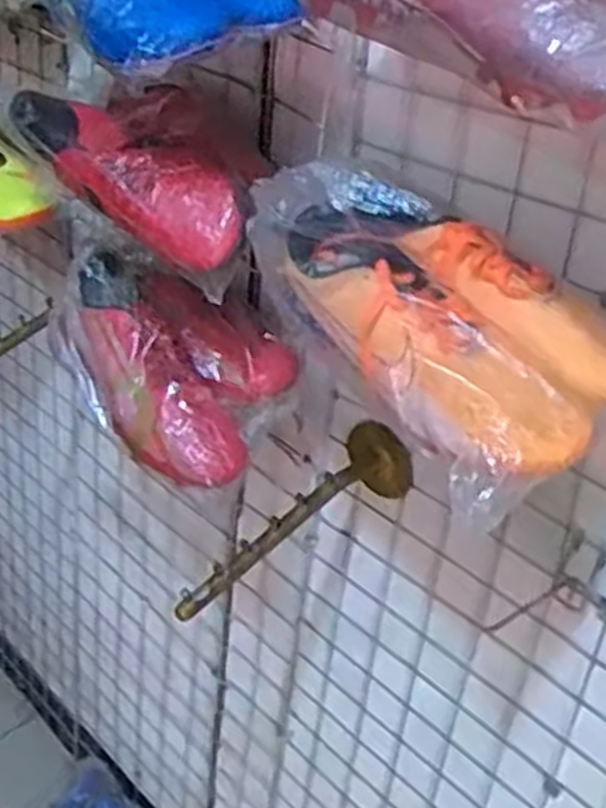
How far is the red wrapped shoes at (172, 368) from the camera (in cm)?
82.9
